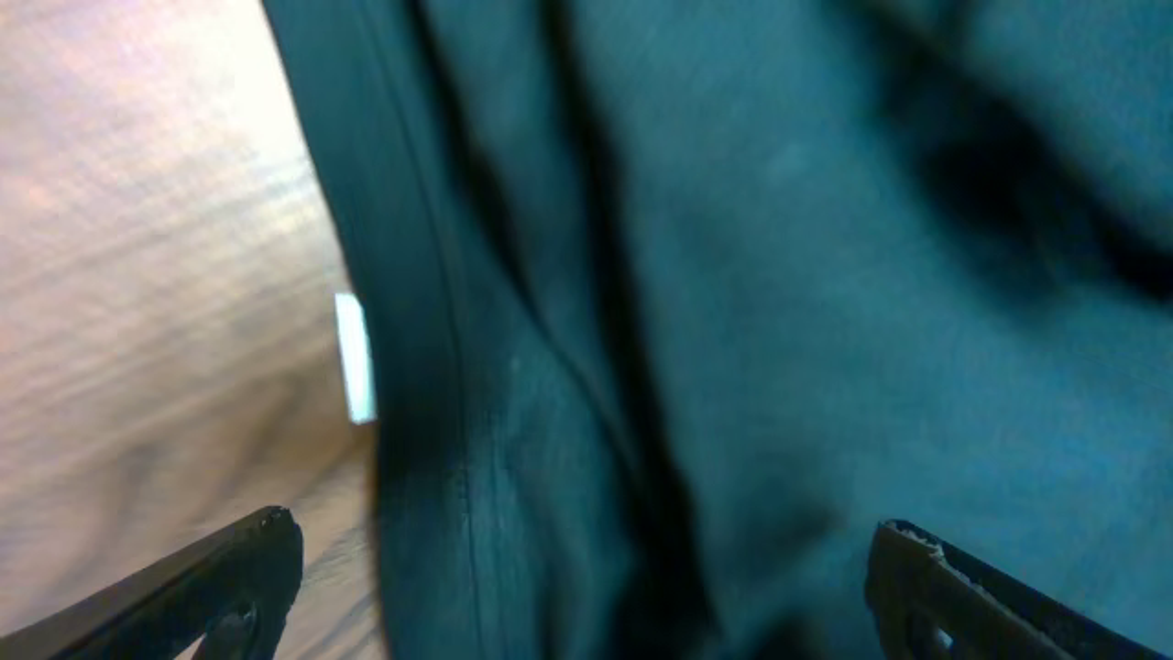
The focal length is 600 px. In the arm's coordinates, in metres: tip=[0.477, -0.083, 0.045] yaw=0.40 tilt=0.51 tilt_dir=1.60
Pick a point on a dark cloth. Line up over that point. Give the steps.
Dark cloth: pixel (756, 235)
Where the gripper would land: (543, 476)
Offset right in the picture: about 0.054 m
Offset up in the picture: about 0.060 m
Picture right, in the arm's axes = (cos(yaw), sin(yaw)) = (cos(0.40), sin(0.40)) = (0.921, 0.389)
Picture up, in the arm's axes = (-sin(yaw), cos(yaw)) = (-0.389, 0.921)
Move = offset right * picture right + offset up * picture up = 0.054 * (0.921, 0.389) + 0.060 * (-0.389, 0.921) = (0.026, 0.076) m
Goal = tip + move = (0.477, -0.083) + (0.026, 0.076) = (0.503, -0.007) m
Distance to move = sqrt(0.026^2 + 0.076^2) = 0.080 m
Lined up to begin with (within 0.02 m)? 0.080 >= 0.02, so no
